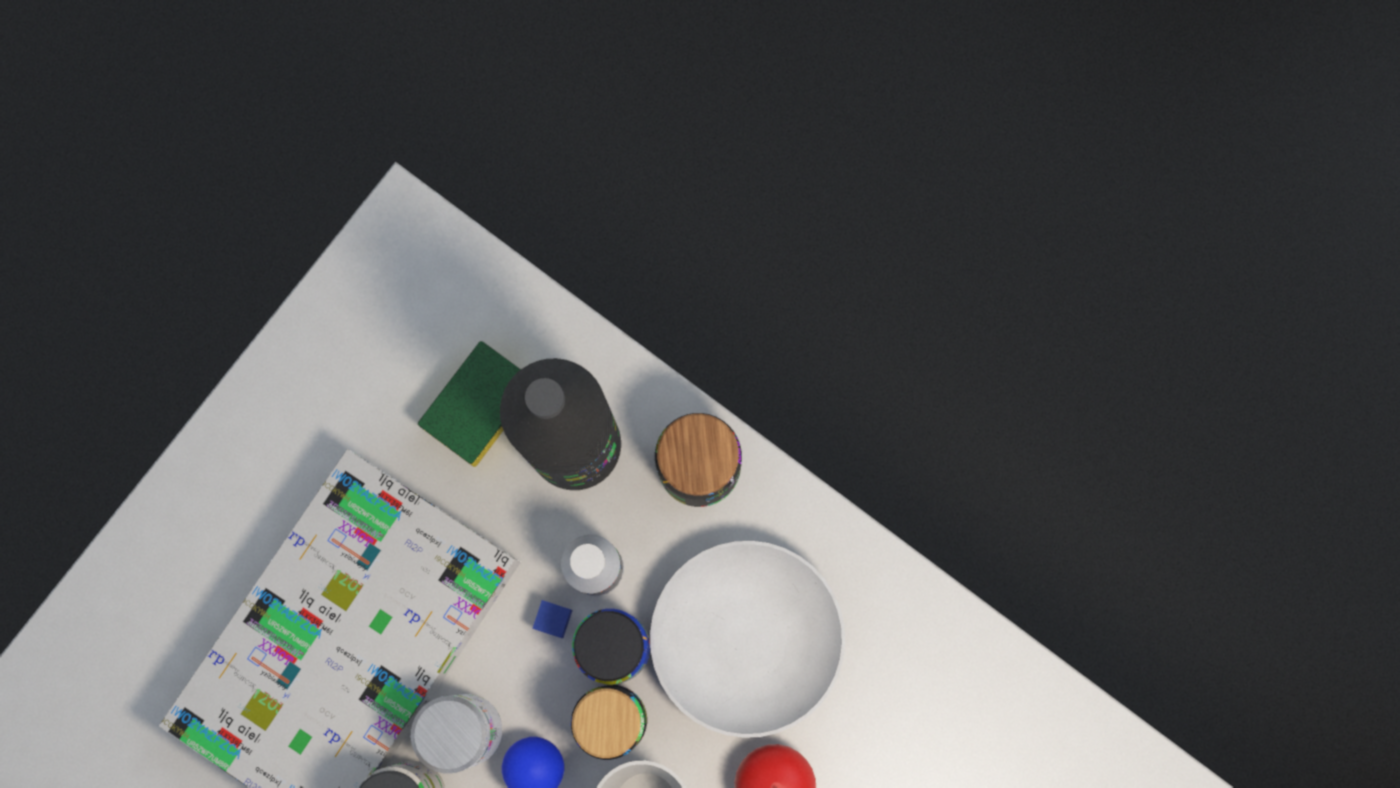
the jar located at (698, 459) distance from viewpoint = 5.4 ft
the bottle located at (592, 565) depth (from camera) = 5.3 ft
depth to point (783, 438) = 8.3 ft
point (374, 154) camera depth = 8.5 ft
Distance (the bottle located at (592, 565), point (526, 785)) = 0.7 ft
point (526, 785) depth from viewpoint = 5.5 ft
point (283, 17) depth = 8.6 ft
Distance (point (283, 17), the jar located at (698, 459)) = 4.2 ft
